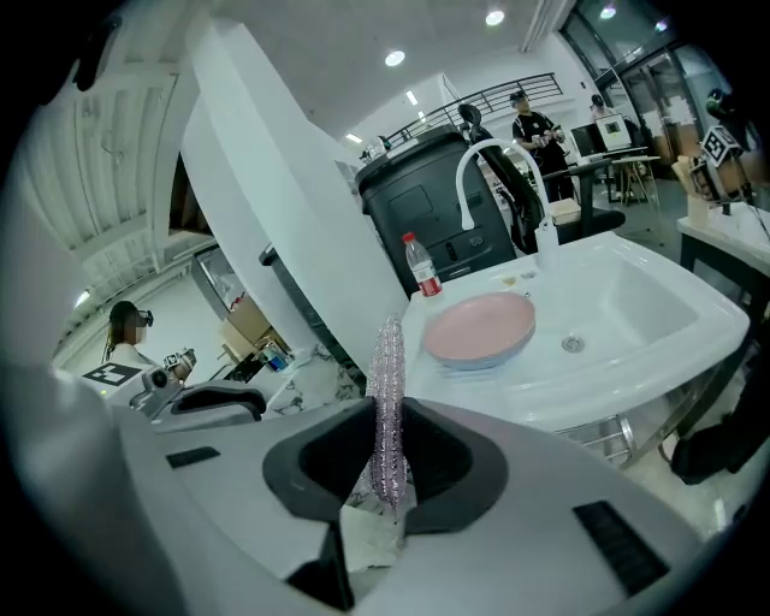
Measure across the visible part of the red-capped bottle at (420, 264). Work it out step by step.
Real size ~ 19.5 cm
Edges: (406, 233), (434, 294)
Size in pixels = sqrt((434 - 406)**2 + (294 - 233)**2) = 67 px
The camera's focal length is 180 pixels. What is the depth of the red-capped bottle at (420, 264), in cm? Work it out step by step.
Distance = focal length * real size / size in pixels = 180 * 19.5 / 67 = 52.4 cm
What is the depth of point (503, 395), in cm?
23.5
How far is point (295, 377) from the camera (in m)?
0.552
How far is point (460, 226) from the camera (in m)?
0.696
